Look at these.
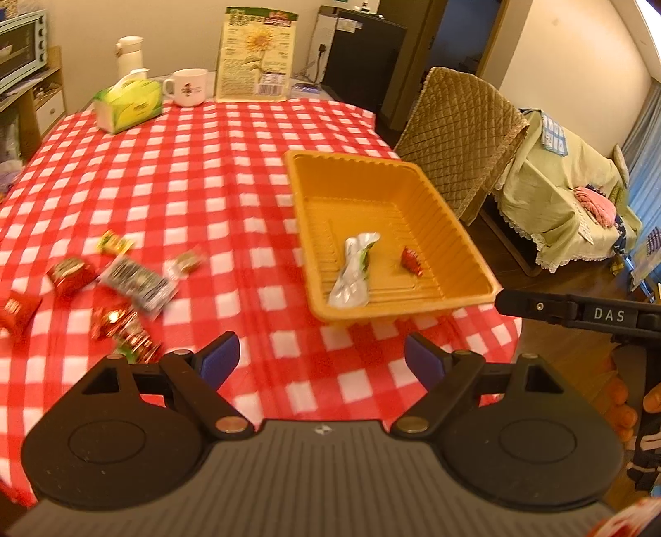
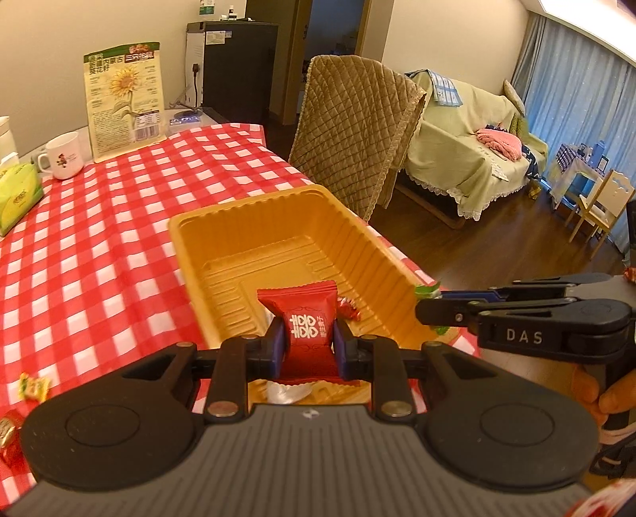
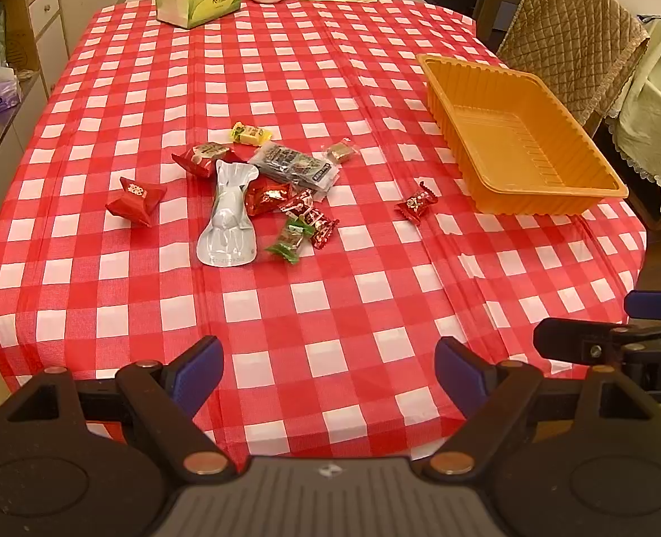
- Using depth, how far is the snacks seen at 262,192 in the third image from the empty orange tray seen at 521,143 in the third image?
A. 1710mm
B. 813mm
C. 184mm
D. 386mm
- D
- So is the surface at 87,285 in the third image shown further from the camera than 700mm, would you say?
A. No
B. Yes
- A
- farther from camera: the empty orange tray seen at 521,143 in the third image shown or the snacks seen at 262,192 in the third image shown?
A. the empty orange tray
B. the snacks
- A
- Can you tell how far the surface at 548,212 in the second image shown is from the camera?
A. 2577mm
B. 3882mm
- A
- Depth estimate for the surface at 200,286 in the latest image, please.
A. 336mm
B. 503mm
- A
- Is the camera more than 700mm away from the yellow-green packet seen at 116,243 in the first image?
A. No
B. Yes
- A
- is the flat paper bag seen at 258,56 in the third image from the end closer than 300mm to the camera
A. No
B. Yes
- A
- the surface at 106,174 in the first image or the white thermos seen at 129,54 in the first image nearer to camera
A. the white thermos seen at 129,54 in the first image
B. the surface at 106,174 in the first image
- B
